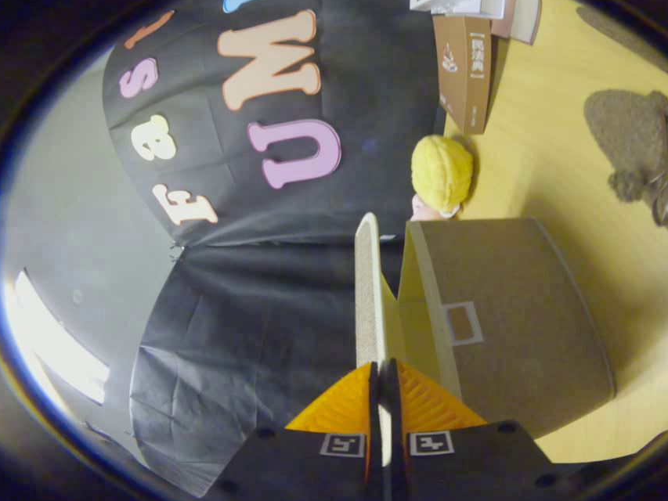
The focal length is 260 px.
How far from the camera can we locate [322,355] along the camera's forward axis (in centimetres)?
74.9

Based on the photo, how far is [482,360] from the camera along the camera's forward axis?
0.136 meters

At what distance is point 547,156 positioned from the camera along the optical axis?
0.208 metres

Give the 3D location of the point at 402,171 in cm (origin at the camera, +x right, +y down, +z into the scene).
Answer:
(23.7, -33.3, 86.4)

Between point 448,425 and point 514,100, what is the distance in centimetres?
41.6

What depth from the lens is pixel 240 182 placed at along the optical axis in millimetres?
974

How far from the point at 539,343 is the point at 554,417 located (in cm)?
7.3

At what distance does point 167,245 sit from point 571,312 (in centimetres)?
176.0

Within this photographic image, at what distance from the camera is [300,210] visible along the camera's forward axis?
42.79 inches

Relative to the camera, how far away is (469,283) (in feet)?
0.592

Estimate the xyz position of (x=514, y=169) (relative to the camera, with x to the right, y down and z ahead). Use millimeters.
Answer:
(250, -140, 284)

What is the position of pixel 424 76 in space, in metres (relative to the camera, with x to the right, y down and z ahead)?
(0.220, -0.589, 0.546)

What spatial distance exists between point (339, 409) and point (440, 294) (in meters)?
0.127

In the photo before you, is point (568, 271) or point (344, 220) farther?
point (344, 220)

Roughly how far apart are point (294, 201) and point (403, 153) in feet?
1.598

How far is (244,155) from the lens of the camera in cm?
86.0

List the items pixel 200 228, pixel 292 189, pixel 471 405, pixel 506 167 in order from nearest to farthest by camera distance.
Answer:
pixel 471 405
pixel 506 167
pixel 292 189
pixel 200 228

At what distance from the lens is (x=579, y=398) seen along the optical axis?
9.1 cm

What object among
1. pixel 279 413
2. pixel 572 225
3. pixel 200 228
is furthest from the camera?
pixel 200 228

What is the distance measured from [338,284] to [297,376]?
0.405m

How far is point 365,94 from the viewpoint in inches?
25.01

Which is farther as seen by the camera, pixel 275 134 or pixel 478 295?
pixel 275 134

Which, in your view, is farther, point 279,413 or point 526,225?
point 279,413
